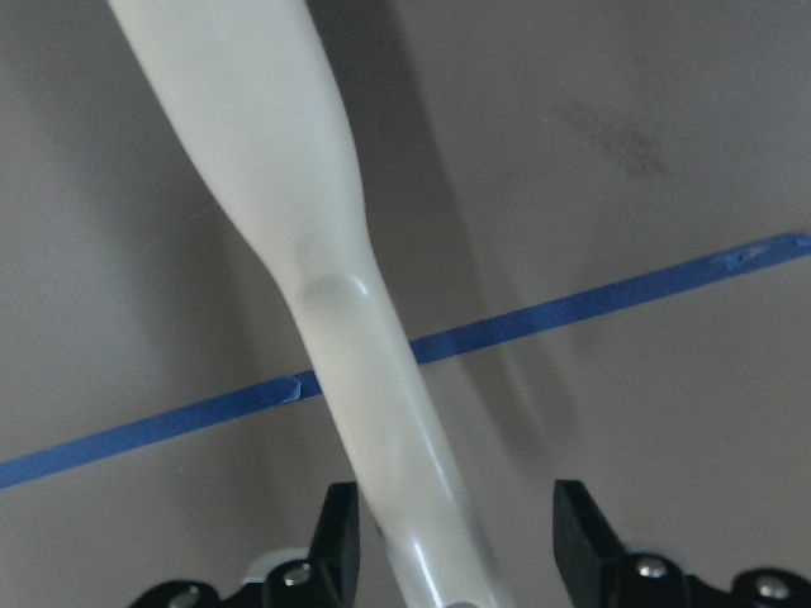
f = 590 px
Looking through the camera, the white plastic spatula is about 138mm away.
